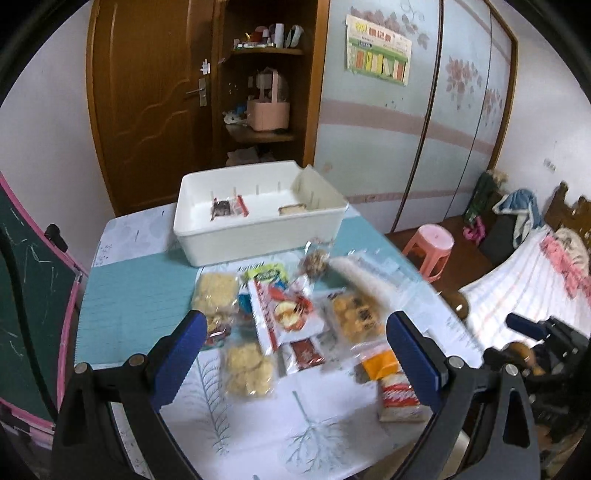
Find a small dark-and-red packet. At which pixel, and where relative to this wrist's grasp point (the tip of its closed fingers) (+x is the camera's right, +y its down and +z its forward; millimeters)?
[227,208], offset (-154, -133, 374)

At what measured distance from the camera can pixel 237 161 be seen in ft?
4.01

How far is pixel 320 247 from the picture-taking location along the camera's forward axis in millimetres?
435

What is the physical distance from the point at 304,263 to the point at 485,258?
2.05 meters

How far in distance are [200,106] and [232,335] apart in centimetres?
139.5

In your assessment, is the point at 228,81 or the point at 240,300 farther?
the point at 228,81

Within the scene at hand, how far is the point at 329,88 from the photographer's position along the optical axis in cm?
77.3

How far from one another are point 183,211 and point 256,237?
0.17m

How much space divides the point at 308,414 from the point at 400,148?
1.33 metres

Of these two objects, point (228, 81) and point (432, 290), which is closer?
point (432, 290)

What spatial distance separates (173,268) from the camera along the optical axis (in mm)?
376

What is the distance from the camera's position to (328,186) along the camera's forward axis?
1.518ft

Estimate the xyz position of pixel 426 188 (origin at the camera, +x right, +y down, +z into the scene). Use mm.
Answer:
(975, -454, 1427)

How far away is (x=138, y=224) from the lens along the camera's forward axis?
1.525ft

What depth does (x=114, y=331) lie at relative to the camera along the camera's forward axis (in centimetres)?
26.2

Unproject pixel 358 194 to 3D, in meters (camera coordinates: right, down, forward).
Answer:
(0.371, -0.321, 1.240)

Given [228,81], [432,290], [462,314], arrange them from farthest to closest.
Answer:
[228,81] > [462,314] > [432,290]

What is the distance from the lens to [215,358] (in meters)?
0.27

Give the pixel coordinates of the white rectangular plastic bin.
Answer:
[259,218]
